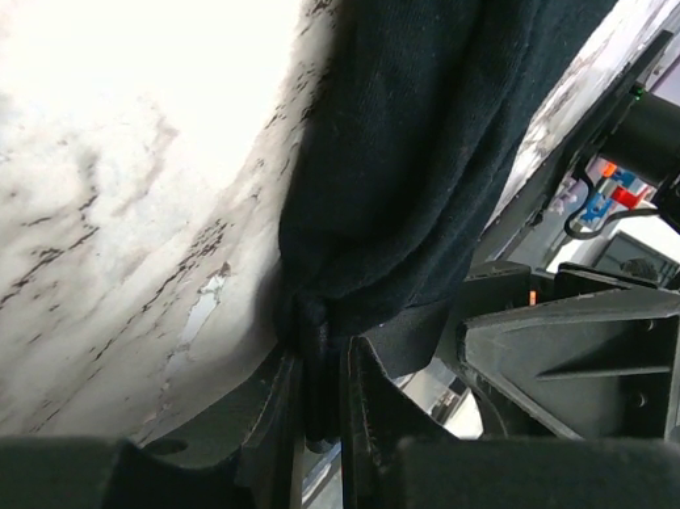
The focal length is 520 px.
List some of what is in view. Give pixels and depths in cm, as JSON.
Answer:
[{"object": "black underwear", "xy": [449, 120], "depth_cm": 11.1}, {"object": "tabletop", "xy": [82, 159], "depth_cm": 6.2}]

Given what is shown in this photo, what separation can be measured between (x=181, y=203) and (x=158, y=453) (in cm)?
3.7

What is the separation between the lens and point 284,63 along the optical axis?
8.2 centimetres

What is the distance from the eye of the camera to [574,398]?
181 millimetres

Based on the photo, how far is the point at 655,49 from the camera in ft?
1.462

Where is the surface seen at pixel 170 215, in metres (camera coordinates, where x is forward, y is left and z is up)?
(0.080, 0.026, 0.006)

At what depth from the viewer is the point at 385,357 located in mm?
165

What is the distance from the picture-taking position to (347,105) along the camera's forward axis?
95 mm

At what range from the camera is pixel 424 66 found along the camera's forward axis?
0.098m

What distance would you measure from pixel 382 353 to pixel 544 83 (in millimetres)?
94

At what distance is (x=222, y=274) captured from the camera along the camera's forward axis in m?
0.101

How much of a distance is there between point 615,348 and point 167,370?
154 mm

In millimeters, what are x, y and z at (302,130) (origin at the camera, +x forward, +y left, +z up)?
(96, 7, 23)

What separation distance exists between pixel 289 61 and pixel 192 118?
2.0 cm

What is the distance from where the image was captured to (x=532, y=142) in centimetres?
26.9

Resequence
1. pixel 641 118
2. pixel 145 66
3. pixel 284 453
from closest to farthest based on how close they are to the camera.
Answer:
1. pixel 145 66
2. pixel 284 453
3. pixel 641 118

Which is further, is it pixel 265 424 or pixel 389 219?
pixel 389 219

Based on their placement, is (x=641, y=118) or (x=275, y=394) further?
(x=641, y=118)
